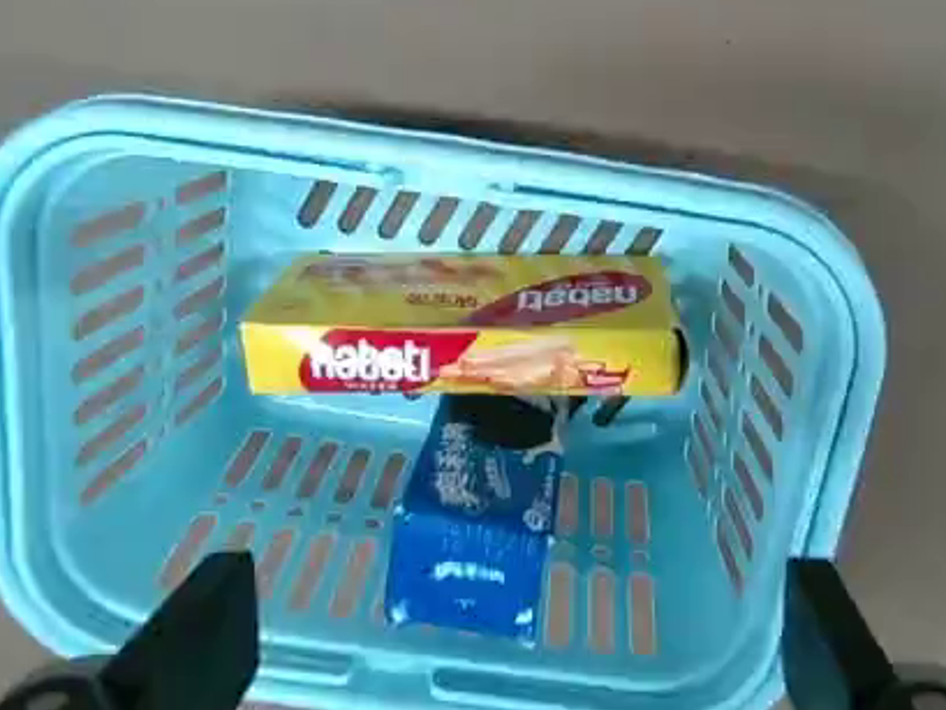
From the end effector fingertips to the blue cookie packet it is 193mm.
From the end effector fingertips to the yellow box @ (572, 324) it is 253mm.
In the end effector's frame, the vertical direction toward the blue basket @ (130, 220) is up.
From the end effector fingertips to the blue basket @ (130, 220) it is 293mm.
